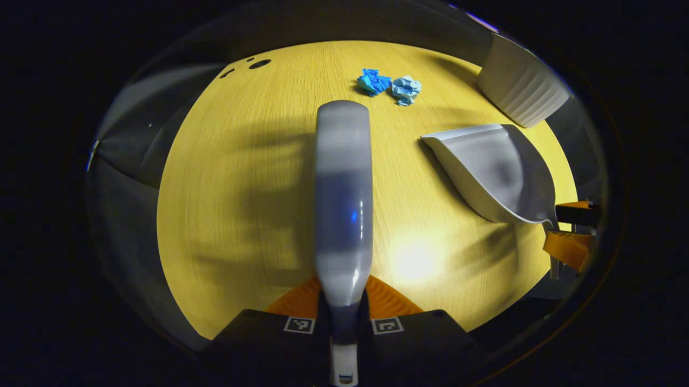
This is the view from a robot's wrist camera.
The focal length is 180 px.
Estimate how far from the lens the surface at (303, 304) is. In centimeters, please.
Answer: The surface at (303, 304) has a depth from the camera of 8 cm.
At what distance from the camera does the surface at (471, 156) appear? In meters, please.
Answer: The surface at (471, 156) has a depth from the camera of 0.18 m.
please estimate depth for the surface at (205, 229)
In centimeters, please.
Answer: The surface at (205, 229) appears at a camera distance of 14 cm.
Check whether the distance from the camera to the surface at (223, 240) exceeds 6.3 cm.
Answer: Yes
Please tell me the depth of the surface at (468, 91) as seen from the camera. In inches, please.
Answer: From the lens, the surface at (468, 91) is about 9 in away.
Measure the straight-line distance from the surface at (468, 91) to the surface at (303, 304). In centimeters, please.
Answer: The Euclidean distance from the surface at (468, 91) to the surface at (303, 304) measures 44 cm.
